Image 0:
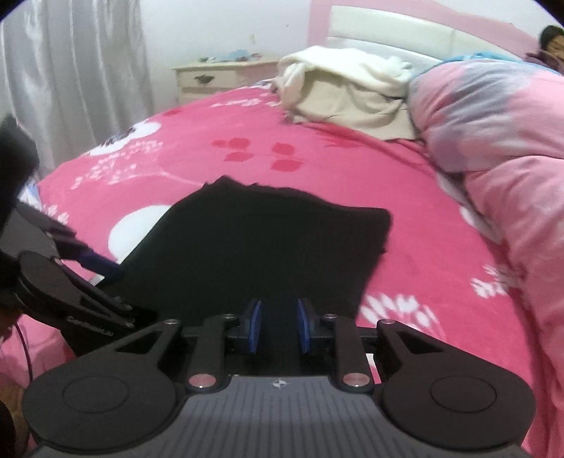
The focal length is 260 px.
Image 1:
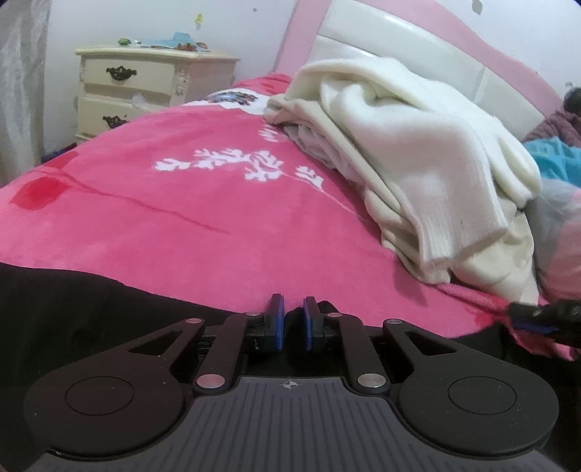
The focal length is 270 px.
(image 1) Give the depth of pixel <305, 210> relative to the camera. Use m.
0.248 metres or so.
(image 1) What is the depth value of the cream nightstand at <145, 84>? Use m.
It's 0.667 metres away.
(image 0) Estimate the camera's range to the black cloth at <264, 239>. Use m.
Roughly 0.259 metres from the viewpoint.
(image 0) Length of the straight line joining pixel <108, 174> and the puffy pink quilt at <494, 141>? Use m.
Straight line: 0.604 metres.
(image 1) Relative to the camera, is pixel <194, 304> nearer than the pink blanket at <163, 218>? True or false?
true
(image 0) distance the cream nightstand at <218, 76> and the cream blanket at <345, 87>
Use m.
~0.899 metres
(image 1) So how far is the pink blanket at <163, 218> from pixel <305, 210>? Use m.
My estimate is 0.125 metres.
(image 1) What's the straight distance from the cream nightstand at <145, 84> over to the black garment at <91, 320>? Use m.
That's roughly 0.851 metres.
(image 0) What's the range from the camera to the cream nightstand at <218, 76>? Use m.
Maybe 1.144 metres.
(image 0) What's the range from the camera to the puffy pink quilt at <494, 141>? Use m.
Somewhere near 0.237 metres.
